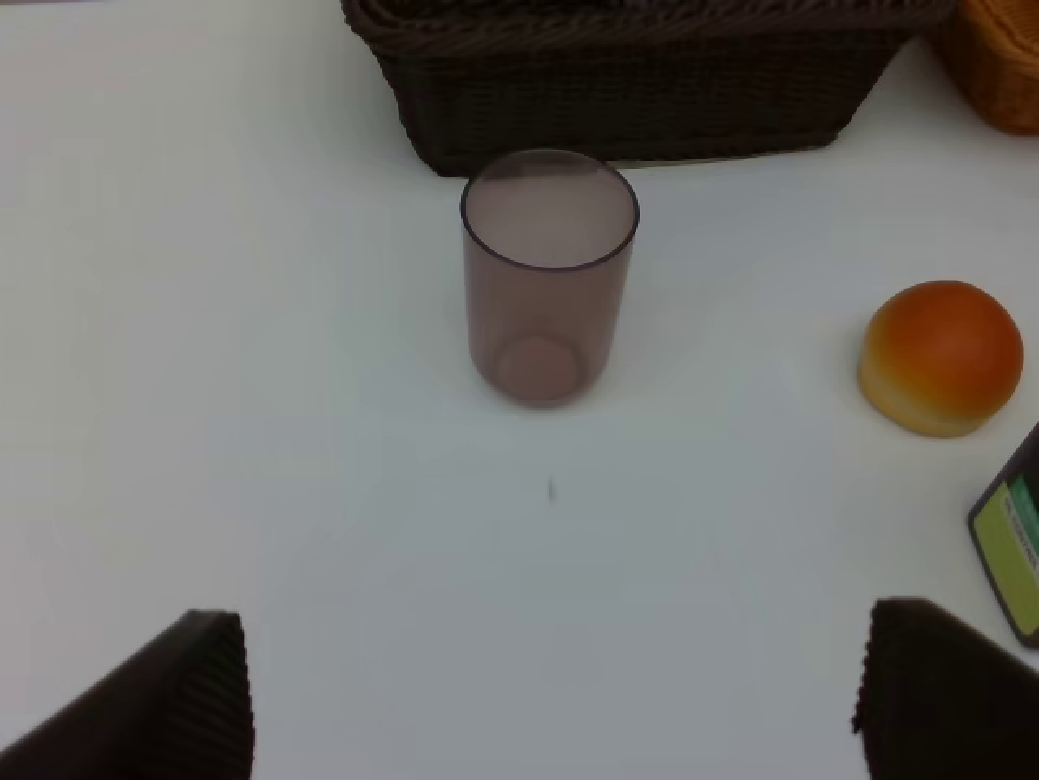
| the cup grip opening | 0.063 m |
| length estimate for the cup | 0.106 m |
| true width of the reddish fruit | 0.066 m |
